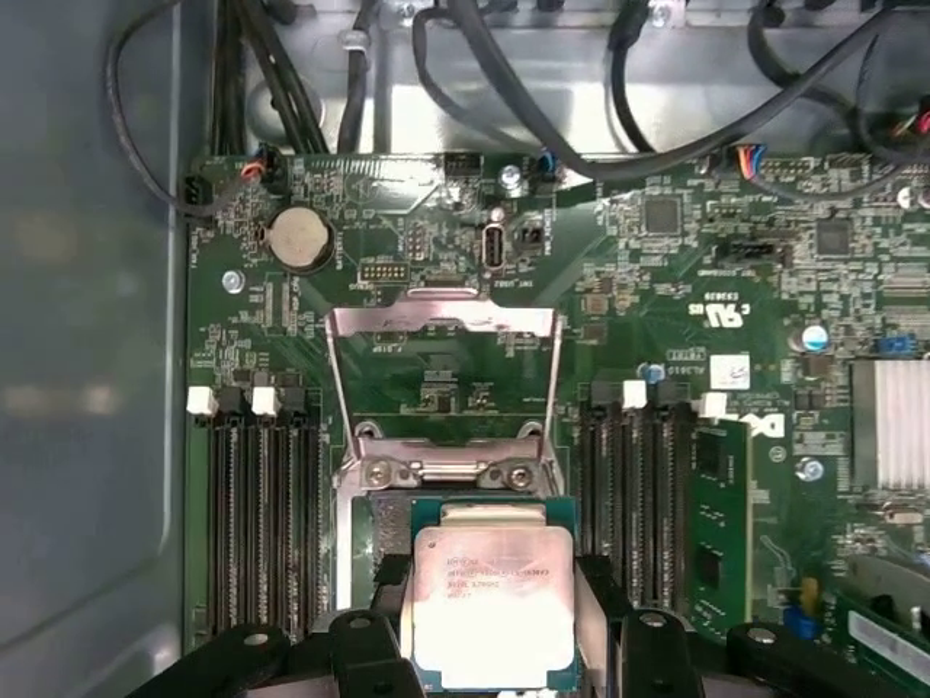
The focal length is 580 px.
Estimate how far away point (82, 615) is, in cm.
14.7
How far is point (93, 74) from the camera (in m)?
0.151
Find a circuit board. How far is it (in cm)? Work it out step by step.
Position in the image: (699, 287)
Edge pixels: (220, 401), (850, 401)
Size in pixels = 850 − 220 = 630 px
Physical size ≈ 20.7 cm
Distance = focal length × physical size / size in pixels = 580 × 20.7 / 630 = 19.1 cm
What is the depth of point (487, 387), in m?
0.194
